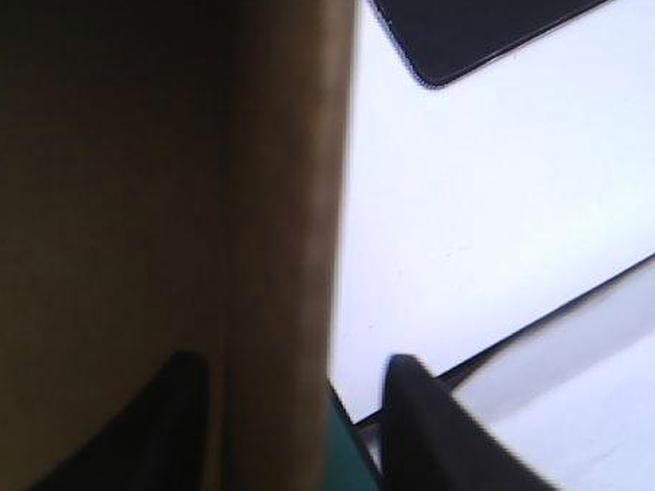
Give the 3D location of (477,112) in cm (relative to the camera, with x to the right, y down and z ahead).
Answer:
(8.9, -7.9, 43.0)

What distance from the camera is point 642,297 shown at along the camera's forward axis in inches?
16.51

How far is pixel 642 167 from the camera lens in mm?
436

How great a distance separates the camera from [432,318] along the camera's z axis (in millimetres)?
405

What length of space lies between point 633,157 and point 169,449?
0.408 metres

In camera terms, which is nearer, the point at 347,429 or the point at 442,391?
the point at 442,391

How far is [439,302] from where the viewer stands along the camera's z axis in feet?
1.336

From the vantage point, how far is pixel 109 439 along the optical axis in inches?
3.48

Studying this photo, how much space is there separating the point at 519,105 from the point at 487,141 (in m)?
0.031

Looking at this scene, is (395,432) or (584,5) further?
(584,5)

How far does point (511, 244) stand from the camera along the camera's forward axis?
1.367 feet

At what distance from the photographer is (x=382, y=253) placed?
16.14 inches

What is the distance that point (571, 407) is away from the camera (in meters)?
0.401

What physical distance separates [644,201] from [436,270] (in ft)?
0.430

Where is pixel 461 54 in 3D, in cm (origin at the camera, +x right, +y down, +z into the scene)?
(8.0, -11.6, 43.6)

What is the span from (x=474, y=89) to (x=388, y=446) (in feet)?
1.155

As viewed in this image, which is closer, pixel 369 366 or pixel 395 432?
pixel 395 432
